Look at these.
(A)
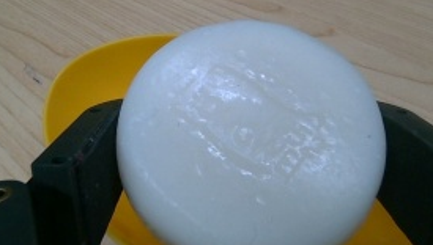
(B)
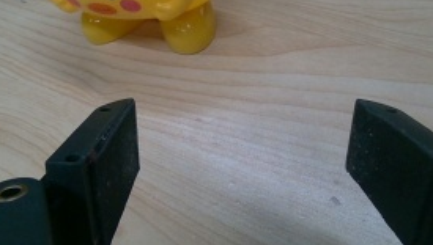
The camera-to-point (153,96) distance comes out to eighteen centimetres.
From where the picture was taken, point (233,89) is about eighteen centimetres away.
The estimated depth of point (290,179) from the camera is fourteen centimetres.
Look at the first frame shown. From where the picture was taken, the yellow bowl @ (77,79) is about twelve centimetres away.
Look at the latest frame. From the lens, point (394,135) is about eight centimetres away.
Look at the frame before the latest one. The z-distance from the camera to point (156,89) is eight centimetres.
